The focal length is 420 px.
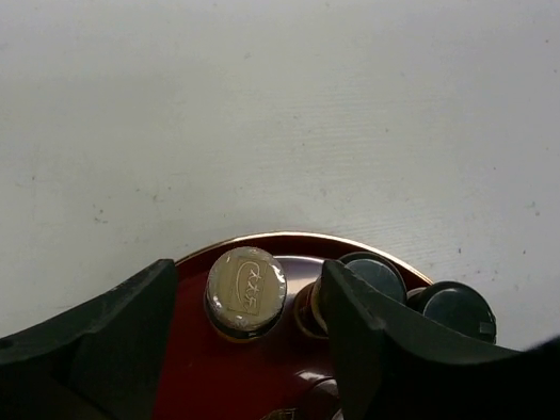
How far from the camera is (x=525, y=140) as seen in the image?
359 mm

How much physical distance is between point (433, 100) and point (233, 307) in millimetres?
293

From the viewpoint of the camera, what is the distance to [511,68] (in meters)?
0.380

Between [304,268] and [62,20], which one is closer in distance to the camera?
[304,268]

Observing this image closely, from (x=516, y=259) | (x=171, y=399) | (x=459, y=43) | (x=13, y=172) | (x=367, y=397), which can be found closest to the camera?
(x=367, y=397)

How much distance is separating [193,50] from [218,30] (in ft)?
0.097

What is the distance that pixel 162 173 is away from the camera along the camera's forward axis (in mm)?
314

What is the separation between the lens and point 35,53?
33.4 cm

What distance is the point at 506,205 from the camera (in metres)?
0.339

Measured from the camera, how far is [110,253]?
292 millimetres

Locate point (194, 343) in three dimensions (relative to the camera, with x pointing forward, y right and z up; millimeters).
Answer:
(278, -58, -91)

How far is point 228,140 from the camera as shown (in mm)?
329

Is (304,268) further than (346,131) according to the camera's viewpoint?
No

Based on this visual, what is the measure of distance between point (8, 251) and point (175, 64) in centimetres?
19.3

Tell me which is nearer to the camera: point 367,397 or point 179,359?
point 367,397

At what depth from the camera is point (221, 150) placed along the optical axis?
12.81 inches

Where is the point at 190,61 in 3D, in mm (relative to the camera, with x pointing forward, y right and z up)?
(347, -75, 124)

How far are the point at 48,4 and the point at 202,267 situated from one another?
0.875 ft

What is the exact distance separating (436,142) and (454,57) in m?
0.089

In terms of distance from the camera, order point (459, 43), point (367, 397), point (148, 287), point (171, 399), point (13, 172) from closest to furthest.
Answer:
point (367, 397)
point (148, 287)
point (171, 399)
point (13, 172)
point (459, 43)

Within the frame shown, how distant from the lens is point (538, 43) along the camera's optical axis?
0.392 m

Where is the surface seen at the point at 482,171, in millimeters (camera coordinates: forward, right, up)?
(346, 165, 31)

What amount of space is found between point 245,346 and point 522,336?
0.666 ft
